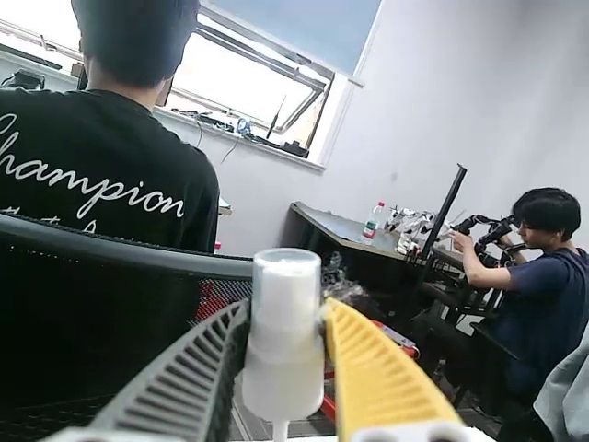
(1) Let me know how far beyond the surface at (x=74, y=162) the surface at (x=323, y=110) sits along the viewing direction. I need it in m. Tell me briefly.
Solution: Just about 1.73 meters.
(2) How far does the camera sit from the surface at (x=406, y=386), in m? Tell me briefly.
Solution: 0.09 meters, roughly.
(3) Distance of the surface at (x=556, y=264) from the lens, in m? Tell me briefly.
Solution: Depth: 1.49 meters.
(4) Give me the depth of the surface at (x=349, y=72). I need it in m. Tell me briefly.
Solution: Close to 2.07 meters.
